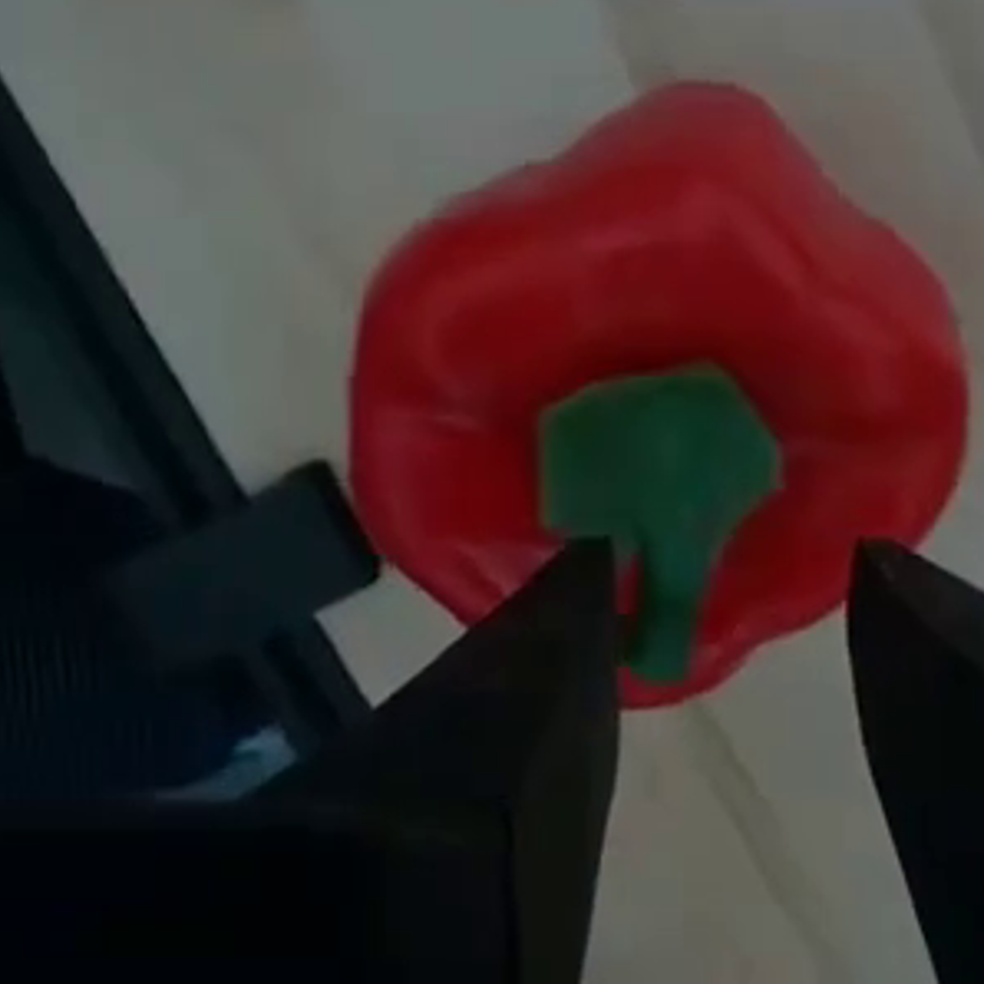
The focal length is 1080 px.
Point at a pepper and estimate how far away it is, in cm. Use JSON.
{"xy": [665, 371], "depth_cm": 11.6}
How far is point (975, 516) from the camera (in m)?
0.19
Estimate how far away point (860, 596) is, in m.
0.10
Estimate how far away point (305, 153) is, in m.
0.19
